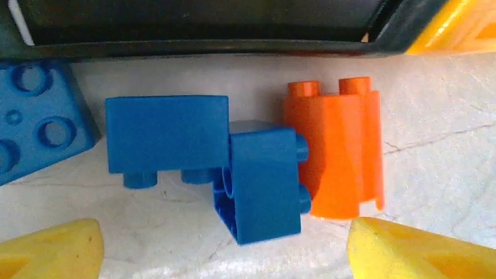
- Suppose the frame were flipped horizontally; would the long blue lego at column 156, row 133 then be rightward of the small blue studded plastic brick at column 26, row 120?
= no
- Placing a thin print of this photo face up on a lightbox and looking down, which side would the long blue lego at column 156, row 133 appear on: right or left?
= left
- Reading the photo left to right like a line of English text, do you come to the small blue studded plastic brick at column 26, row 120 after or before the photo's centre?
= before
